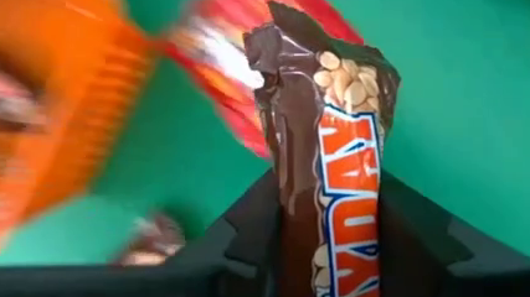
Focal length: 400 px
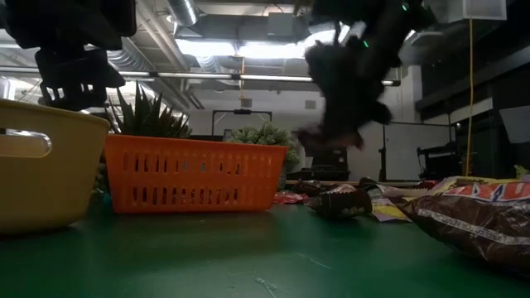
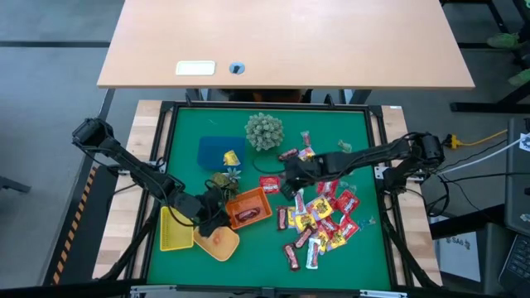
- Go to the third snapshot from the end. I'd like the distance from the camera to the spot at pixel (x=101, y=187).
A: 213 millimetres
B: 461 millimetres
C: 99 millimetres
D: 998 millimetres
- A: 213 millimetres
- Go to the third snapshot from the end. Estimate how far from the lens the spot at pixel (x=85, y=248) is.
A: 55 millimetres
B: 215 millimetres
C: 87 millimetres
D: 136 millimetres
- B: 215 millimetres
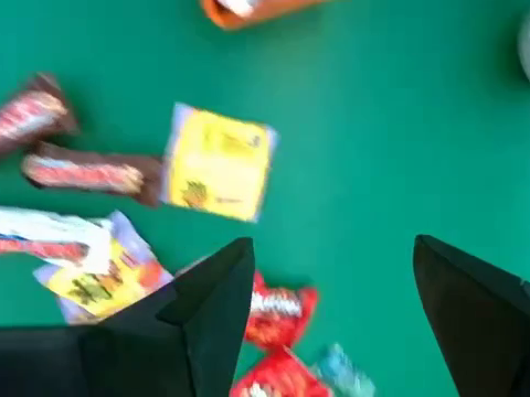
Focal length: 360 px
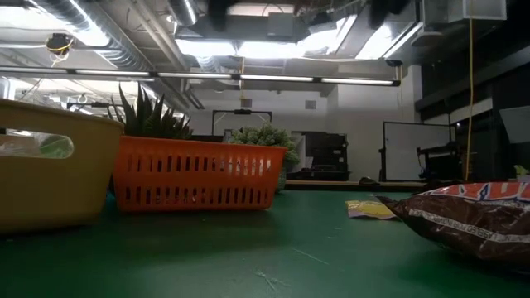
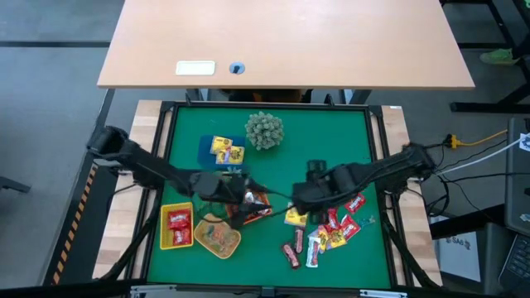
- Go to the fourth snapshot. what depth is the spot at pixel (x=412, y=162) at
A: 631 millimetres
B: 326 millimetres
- B: 326 millimetres
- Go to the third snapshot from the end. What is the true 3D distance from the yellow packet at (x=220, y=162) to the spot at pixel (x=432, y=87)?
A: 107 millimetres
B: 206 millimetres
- B: 206 millimetres
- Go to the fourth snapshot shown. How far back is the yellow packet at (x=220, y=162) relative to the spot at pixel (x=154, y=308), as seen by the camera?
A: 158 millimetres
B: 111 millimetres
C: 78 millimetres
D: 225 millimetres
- D: 225 millimetres
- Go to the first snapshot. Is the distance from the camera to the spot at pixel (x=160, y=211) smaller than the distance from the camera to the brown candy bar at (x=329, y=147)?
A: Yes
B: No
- B: No
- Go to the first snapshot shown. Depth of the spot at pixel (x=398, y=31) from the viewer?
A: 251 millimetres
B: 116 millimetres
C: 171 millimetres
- C: 171 millimetres
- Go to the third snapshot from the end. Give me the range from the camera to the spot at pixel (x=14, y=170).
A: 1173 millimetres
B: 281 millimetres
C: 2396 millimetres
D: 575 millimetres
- B: 281 millimetres
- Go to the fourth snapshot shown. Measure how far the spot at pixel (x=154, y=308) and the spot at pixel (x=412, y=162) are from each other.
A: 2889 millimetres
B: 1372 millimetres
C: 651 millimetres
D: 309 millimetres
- D: 309 millimetres
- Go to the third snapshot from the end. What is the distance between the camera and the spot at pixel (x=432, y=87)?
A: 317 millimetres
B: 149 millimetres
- A: 317 millimetres
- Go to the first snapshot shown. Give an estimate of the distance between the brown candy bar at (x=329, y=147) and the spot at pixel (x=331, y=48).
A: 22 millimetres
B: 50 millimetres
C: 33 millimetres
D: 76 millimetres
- A: 22 millimetres
